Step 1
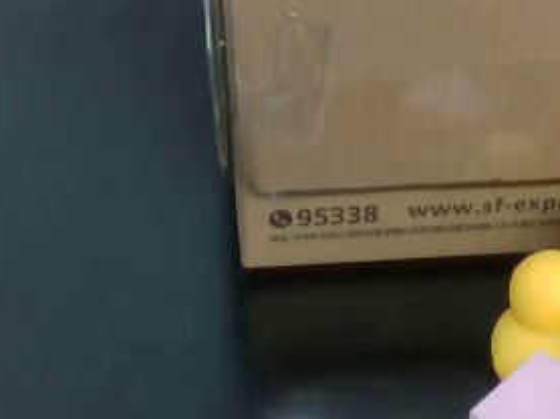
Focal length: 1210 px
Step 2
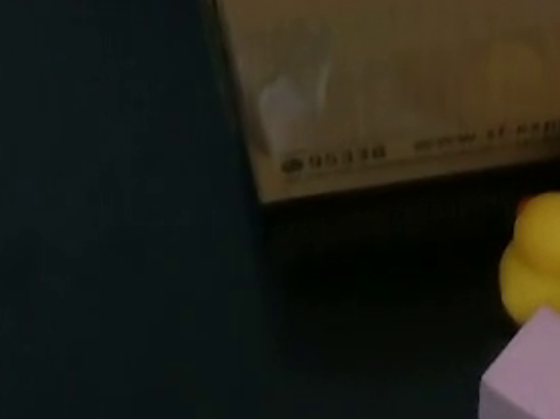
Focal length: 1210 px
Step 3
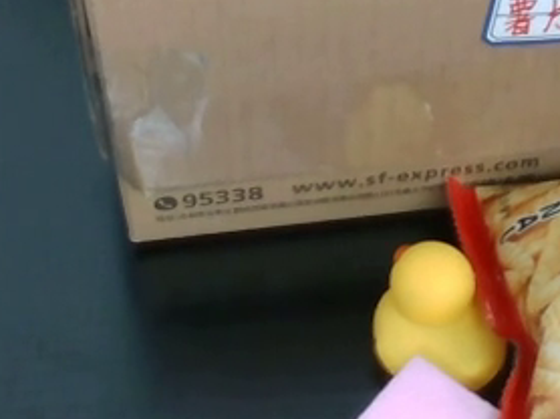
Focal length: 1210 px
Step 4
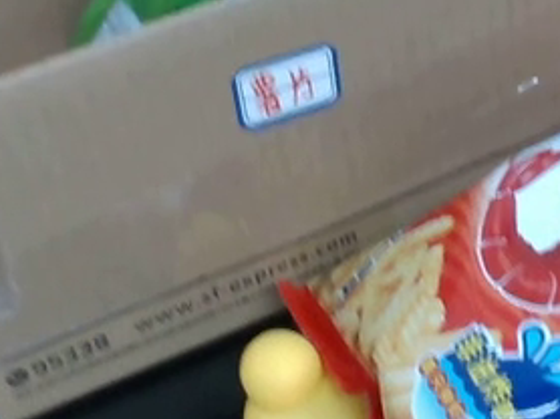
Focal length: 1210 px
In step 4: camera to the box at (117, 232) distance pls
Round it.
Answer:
44 centimetres
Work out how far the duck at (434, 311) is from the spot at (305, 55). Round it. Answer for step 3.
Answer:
10 centimetres
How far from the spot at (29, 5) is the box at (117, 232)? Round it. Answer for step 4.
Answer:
23 centimetres
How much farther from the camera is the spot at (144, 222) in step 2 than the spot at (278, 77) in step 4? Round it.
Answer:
8 centimetres
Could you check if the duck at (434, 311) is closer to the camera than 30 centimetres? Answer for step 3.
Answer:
nope
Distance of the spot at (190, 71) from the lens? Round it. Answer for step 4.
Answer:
41 centimetres
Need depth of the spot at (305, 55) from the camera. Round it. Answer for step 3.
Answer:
39 centimetres
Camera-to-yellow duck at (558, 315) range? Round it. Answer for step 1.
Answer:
40 centimetres
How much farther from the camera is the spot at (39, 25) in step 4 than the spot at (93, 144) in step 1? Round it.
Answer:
10 centimetres
